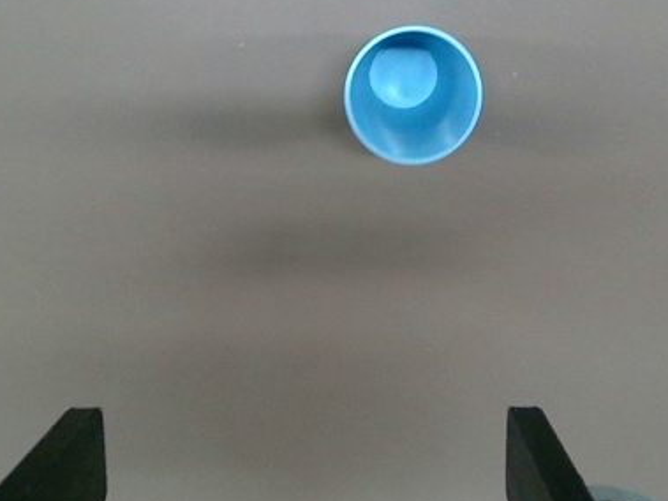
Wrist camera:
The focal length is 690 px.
The sideways correction needed to align the end effector with the blue cup is 5.5 cm to the right.
The fingertips would draw level with the blue cup after a forward move of 34.3 cm.
In the gripper's frame, the blue cup sits relative to its pointing line, up or down, at 9.3 cm up.
